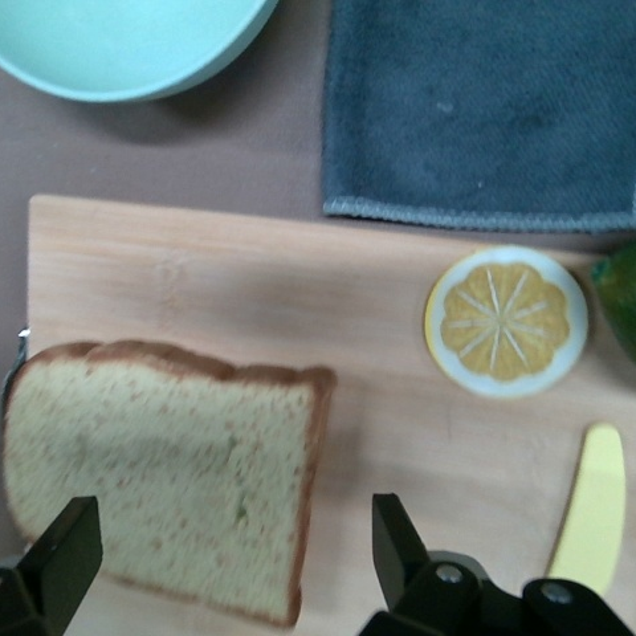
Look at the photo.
I'm about to grab the slice at pixel 195,447. How wide is it (millimeters)?
I'd put it at 141 mm.

